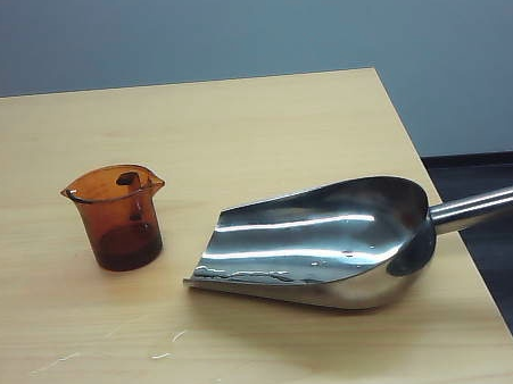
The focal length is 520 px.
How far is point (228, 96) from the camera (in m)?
0.726
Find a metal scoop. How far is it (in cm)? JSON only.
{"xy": [346, 243], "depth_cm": 37.4}
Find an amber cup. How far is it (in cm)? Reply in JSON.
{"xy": [110, 197], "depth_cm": 39.5}
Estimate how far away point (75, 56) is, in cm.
179.8
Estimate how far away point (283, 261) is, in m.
0.369
